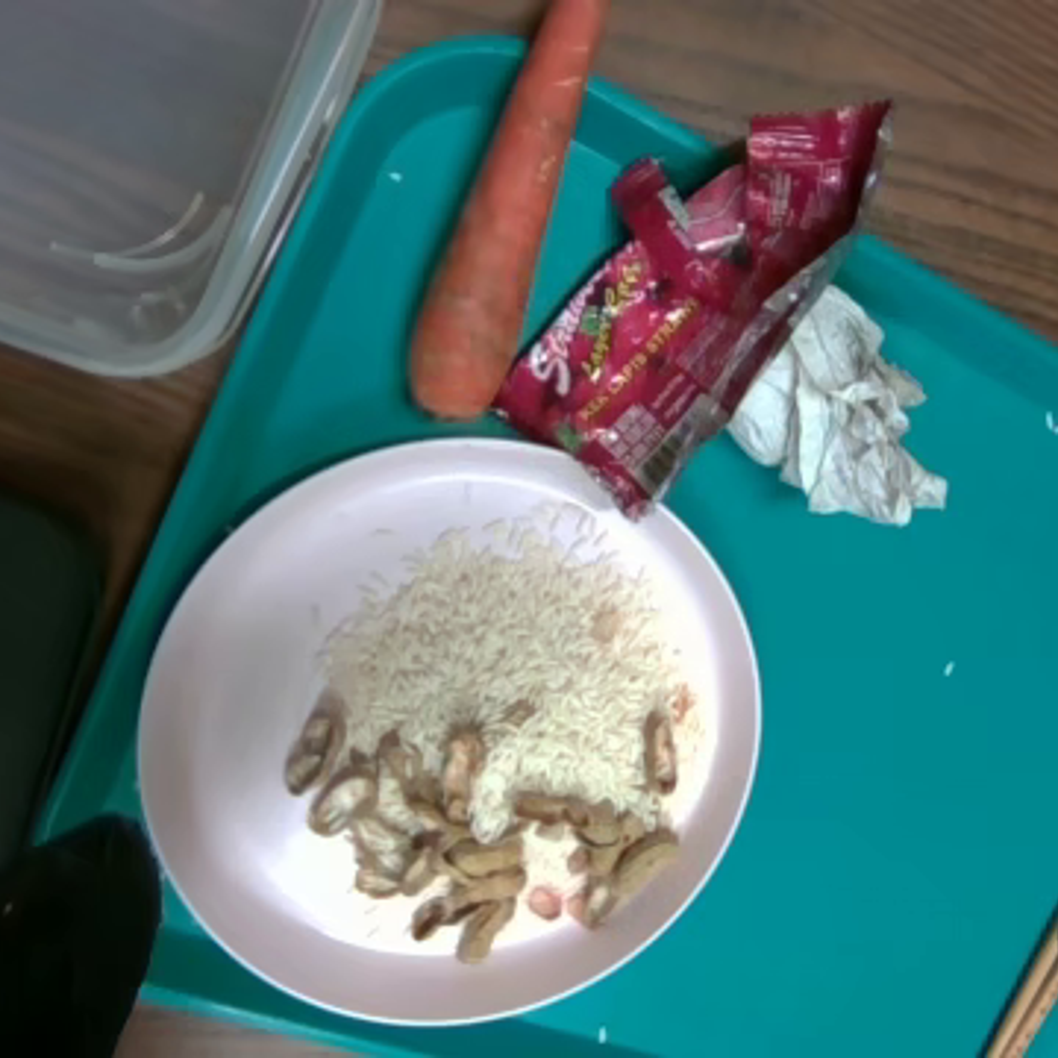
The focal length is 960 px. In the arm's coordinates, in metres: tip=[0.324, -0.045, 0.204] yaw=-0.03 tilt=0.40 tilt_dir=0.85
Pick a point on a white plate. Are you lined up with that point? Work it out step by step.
White plate: at (236, 680)
Where the gripper would land: (434, 544)
Offset right in the image ≈ -0.058 m
Offset up in the image ≈ -0.039 m
Image right, in the arm's axes = (cos(yaw), sin(yaw)) = (cos(-0.03), sin(-0.03)) = (1.000, -0.030)
Image up, in the arm's axes = (-sin(yaw), cos(yaw)) = (0.030, 1.000)
Move = offset right × image right + offset up × image up = -0.058 × (1.000, -0.030) + (-0.039) × (0.030, 1.000) = (-0.059, -0.037) m
Target = tip + move = (0.324, -0.045) + (-0.059, -0.037) = (0.265, -0.082) m
Distance to move = √((-0.059)² + (-0.037)²) = 0.070 m
Lined up (within 0.02 m)? 0.070 ≥ 0.02, so no
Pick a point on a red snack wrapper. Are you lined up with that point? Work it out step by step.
Red snack wrapper: at (627, 383)
Where the gripper would land: (434, 544)
Offset right in the image ≈ 0.057 m
Offset up in the image ≈ 0.049 m
Image right, in the arm's axes = (cos(yaw), sin(yaw)) = (cos(-0.03), sin(-0.03)) = (1.000, -0.030)
Image up, in the arm's axes = (-sin(yaw), cos(yaw)) = (0.030, 1.000)
Move = offset right × image right + offset up × image up = 0.057 × (1.000, -0.030) + 0.049 × (0.030, 1.000) = (0.058, 0.047) m
Target = tip + move = (0.324, -0.045) + (0.058, 0.047) = (0.382, 0.002) m
Distance to move = √(0.058² + 0.047²) = 0.075 m
Lined up (within 0.02 m)? 0.075 ≥ 0.02, so no
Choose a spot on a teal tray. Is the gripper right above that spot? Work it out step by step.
Teal tray: at (850, 944)
Where the gripper would land: (434, 544)
Offset right in the image ≈ 0.153 m
Offset up in the image ≈ -0.159 m
Image right, in the arm's axes = (cos(yaw), sin(yaw)) = (cos(-0.03), sin(-0.03)) = (1.000, -0.030)
Image up, in the arm's axes = (-sin(yaw), cos(yaw)) = (0.030, 1.000)
Move = offset right × image right + offset up × image up = 0.153 × (1.000, -0.030) + (-0.159) × (0.030, 1.000) = (0.148, -0.164) m
Target = tip + move = (0.324, -0.045) + (0.148, -0.164) = (0.472, -0.209) m
Distance to move = √(0.148² + (-0.164)²) = 0.221 m
Lined up (within 0.02 m)? 0.221 ≥ 0.02, so no
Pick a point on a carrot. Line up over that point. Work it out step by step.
Carrot: at (471, 318)
Where the gripper would land: (434, 544)
Offset right in the image ≈ 0.009 m
Offset up in the image ≈ 0.065 m
Image right, in the arm's axes = (cos(yaw), sin(yaw)) = (cos(-0.03), sin(-0.03)) = (1.000, -0.030)
Image up, in the arm's axes = (-sin(yaw), cos(yaw)) = (0.030, 1.000)
Move = offset right × image right + offset up × image up = 0.009 × (1.000, -0.030) + 0.065 × (0.030, 1.000) = (0.011, 0.065) m
Target = tip + move = (0.324, -0.045) + (0.011, 0.065) = (0.335, 0.020) m
Distance to move = √(0.011² + 0.065²) = 0.066 m
Lined up before moving (within 0.02 m)? 0.066 ≥ 0.02, so no
